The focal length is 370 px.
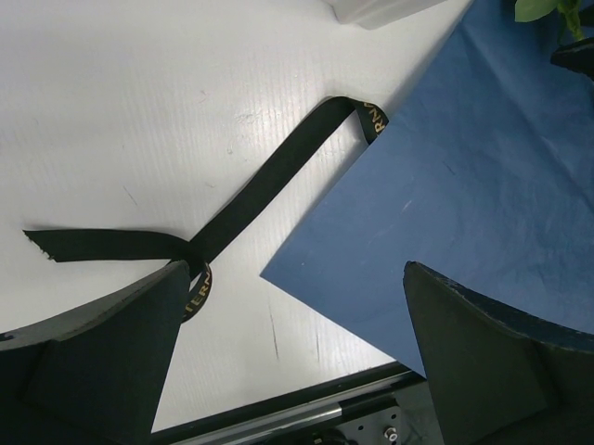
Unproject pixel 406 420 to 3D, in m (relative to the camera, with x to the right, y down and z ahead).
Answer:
(0.122, 0.219, 0.411)

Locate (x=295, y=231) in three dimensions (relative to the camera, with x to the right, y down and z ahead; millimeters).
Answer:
(-4, 3, 306)

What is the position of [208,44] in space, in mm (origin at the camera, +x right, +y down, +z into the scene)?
(-63, -126, 249)

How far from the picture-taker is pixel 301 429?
375mm

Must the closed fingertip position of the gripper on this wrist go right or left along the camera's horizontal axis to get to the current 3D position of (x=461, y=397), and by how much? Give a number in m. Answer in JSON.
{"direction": "right", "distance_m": 0.045}

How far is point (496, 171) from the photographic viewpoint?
344 mm

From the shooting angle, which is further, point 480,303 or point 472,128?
point 472,128

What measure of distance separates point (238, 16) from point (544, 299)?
0.43m

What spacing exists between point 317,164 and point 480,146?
0.511 feet

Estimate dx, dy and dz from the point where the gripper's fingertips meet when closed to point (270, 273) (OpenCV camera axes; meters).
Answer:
(-0.023, 0.021, 0.162)

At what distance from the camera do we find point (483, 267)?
37.5cm

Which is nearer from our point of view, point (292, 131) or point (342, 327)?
point (292, 131)

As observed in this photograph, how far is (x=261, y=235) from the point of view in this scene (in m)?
0.30

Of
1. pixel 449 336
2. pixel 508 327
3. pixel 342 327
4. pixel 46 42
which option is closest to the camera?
pixel 508 327

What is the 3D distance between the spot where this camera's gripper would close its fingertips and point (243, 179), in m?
0.15

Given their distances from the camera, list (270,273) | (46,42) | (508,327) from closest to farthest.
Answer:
(508,327) → (46,42) → (270,273)

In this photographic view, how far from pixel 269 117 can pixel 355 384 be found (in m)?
0.28

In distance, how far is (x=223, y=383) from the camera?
33.3 cm

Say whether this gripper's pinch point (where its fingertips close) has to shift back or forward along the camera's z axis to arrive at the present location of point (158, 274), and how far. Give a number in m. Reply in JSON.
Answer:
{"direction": "back", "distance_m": 0.025}

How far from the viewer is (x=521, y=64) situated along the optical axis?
32.0cm

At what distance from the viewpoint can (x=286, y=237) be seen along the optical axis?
1.006 feet

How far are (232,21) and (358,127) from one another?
122 mm

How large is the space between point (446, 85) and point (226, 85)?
0.18 metres

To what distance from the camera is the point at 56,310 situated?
0.27m

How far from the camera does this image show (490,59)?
31.0cm

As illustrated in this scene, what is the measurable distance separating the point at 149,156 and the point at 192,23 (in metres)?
0.09

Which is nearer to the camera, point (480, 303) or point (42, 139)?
point (480, 303)
